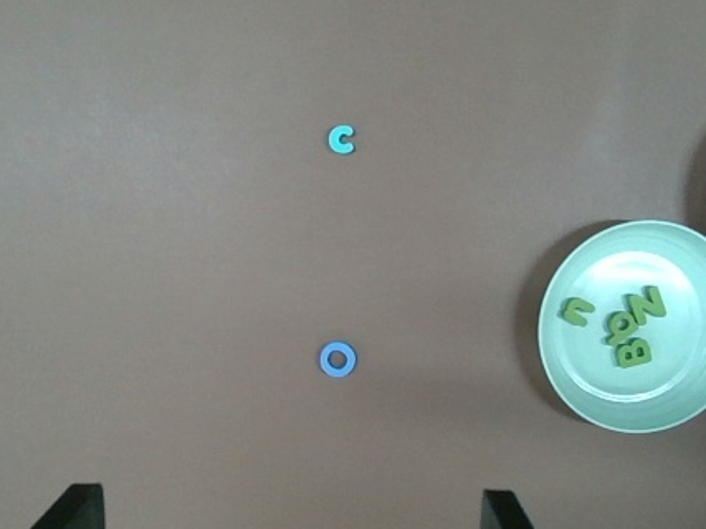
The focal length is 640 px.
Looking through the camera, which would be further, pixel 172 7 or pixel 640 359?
pixel 640 359

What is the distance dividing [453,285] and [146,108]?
0.323 m

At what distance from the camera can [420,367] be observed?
1.985 feet

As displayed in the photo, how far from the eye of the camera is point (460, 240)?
59.8cm

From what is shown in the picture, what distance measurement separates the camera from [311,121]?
22.90 inches

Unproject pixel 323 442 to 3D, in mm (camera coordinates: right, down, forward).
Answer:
(-29, 169, 605)

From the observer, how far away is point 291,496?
60.6 cm

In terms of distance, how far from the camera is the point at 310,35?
57.6 cm

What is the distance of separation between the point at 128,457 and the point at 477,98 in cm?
46.5

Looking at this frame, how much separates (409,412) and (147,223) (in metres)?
0.300

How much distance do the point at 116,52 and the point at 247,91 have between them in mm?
121

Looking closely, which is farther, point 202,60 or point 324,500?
point 324,500

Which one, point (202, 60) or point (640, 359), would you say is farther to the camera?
point (640, 359)

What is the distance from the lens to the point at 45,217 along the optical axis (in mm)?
572

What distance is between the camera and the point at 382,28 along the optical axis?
58.0 centimetres

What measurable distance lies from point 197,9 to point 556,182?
0.361m

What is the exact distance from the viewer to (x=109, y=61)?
1.858 feet

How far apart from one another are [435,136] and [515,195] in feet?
0.302

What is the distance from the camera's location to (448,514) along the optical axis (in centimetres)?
61.8

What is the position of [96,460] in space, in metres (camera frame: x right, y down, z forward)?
(-0.242, 0.185, 0.591)

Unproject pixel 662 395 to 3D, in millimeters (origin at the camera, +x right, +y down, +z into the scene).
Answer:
(294, 125, 612)
